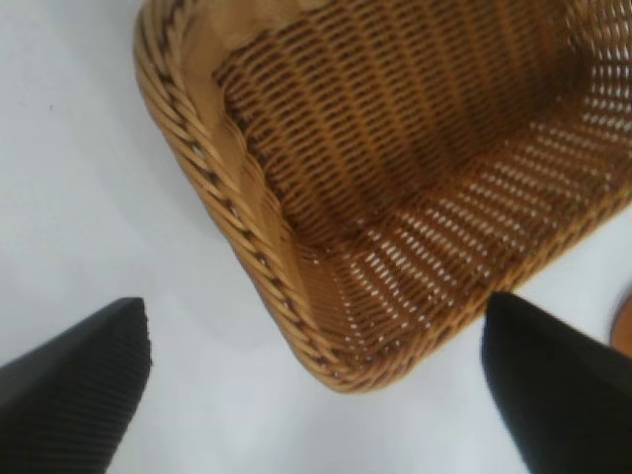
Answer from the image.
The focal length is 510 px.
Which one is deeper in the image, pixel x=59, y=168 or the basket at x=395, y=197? the basket at x=395, y=197
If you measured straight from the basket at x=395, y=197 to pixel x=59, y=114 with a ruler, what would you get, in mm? Somewhere around 153 millimeters.
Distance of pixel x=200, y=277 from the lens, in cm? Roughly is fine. Approximately 24 centimeters.
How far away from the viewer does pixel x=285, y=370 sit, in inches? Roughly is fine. It's about 10 inches away.
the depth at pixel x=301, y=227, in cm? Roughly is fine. Maybe 25 centimeters.
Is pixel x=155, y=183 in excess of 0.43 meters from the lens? No
